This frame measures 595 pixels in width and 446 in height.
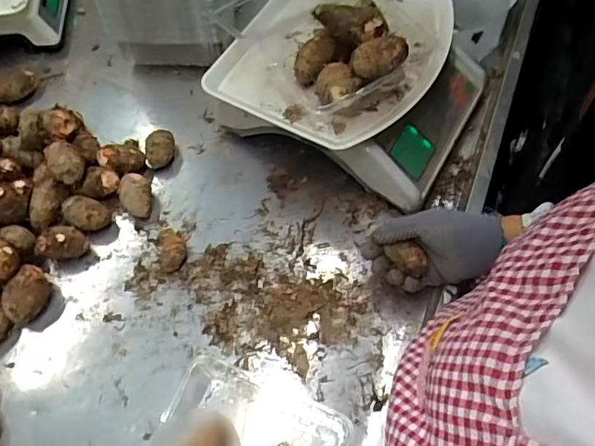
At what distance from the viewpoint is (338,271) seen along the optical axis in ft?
2.095

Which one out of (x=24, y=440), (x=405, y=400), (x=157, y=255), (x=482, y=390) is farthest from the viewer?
(x=157, y=255)

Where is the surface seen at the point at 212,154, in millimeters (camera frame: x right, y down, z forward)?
(-118, -96, 729)

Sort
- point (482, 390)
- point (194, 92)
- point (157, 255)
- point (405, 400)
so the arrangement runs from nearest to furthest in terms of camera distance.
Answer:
point (482, 390) < point (405, 400) < point (157, 255) < point (194, 92)

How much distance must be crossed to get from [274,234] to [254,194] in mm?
64

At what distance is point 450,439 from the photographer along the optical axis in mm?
285

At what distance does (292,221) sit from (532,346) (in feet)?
1.442

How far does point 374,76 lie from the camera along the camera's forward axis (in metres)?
0.547

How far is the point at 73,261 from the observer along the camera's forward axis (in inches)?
25.56

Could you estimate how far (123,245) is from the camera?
2.200ft

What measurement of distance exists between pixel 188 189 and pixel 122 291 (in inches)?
6.39

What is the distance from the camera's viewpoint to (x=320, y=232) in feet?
2.181

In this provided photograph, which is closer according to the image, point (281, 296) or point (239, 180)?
point (281, 296)

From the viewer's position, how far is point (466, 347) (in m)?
0.302

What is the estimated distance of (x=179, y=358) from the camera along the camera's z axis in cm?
59.1

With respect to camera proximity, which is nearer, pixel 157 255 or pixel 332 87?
pixel 332 87

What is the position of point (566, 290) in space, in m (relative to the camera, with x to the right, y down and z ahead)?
(0.143, 0.036, 0.279)

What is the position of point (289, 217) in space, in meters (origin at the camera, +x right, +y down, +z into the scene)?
(-0.010, -0.007, 0.679)

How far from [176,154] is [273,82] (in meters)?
0.190

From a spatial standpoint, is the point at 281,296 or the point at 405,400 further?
the point at 281,296

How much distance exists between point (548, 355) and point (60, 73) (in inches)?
31.81

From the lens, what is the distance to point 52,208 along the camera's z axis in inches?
26.27

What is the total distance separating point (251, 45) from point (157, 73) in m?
0.229
